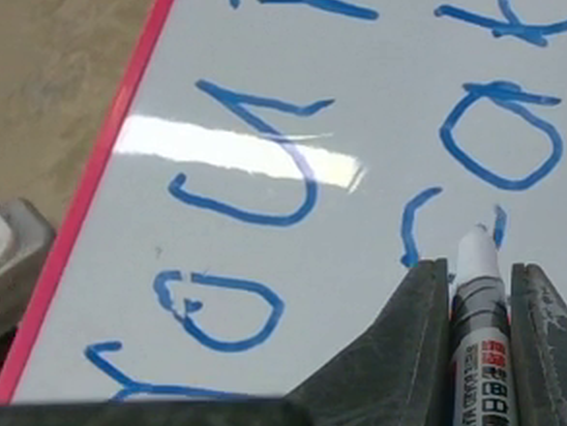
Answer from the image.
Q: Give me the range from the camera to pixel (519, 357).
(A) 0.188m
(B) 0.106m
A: (B)
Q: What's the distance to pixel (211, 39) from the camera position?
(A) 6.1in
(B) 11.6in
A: (B)
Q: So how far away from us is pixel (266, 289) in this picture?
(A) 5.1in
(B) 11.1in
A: (B)
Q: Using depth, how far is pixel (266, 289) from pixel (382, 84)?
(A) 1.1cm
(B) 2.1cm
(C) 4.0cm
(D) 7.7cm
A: (D)
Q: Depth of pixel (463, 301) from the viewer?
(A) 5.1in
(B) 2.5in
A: (A)
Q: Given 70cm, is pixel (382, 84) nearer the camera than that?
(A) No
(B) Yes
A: (B)
